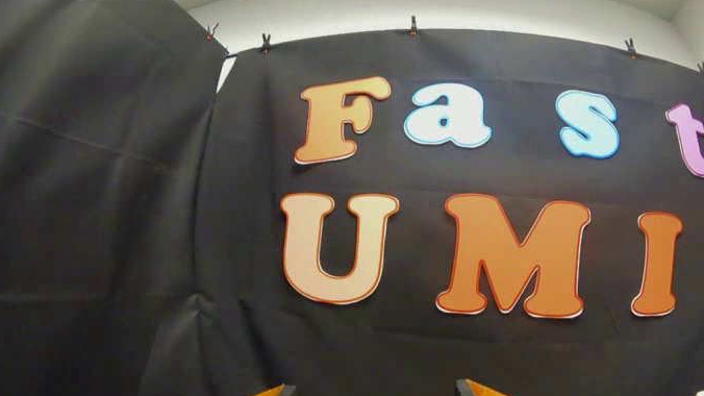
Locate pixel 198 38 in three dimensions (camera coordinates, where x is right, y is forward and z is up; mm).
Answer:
(-579, 1029, 701)

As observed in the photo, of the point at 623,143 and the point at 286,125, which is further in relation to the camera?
the point at 286,125

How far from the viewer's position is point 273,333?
0.830 metres

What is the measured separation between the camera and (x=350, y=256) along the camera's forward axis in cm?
80.6

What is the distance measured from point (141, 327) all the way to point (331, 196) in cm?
63.7

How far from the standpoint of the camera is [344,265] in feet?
2.647

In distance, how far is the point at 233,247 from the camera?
0.931 meters

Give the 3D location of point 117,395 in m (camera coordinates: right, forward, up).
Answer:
(-0.578, 0.508, -0.502)

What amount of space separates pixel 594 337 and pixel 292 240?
32.22 inches

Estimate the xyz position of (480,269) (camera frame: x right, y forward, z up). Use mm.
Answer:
(290, 693, -178)

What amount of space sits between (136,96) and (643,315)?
57.76 inches

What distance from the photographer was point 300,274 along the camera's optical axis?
2.754 ft

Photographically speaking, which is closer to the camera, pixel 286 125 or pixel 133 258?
pixel 133 258

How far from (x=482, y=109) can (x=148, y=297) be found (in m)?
1.026

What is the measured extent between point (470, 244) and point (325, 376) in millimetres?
535

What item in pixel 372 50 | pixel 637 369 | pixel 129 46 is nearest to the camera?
pixel 637 369

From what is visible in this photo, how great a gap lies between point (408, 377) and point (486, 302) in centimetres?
28.1

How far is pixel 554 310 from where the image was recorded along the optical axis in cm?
60.9

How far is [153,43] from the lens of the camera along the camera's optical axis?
2.651ft

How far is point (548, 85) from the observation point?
2.508ft

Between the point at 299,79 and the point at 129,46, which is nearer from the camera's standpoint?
the point at 129,46

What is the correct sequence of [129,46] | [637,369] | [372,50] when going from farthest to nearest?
1. [372,50]
2. [129,46]
3. [637,369]

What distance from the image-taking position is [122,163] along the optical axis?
0.707m
